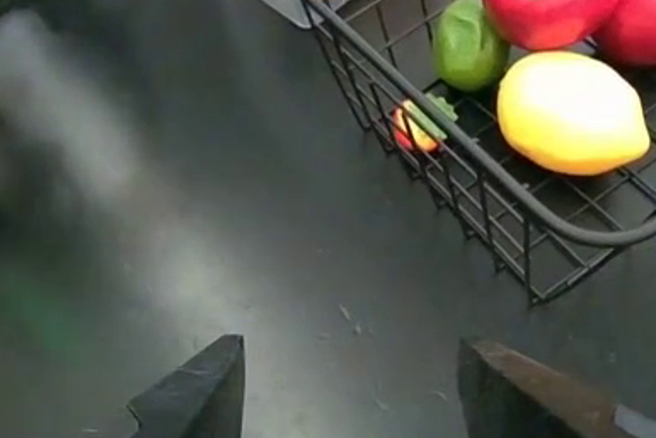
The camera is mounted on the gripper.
After rotating the image 360 degrees, does the green fruit at (469, 45) appear to the left of the yellow fruit at (571, 115)? Return JSON.
Answer: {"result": "yes"}
Would cropping away the left half of the photo leave the red tomato at (551, 4) in it? Return JSON.
Answer: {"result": "yes"}
Taking min over x of the image's centre point and the yellow fruit at (571, 115), which would be picked, the object or the centre? Return JSON.
Answer: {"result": "the centre"}
Pulling the red tomato at (551, 4) toward the side edge of the photo it's closest to: left or right? Return JSON.
Answer: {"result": "right"}
If the green fruit at (469, 45) slid a bit rightward in the camera's view, would the room between it and the gripper become larger or smaller? Return JSON.
Answer: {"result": "larger"}
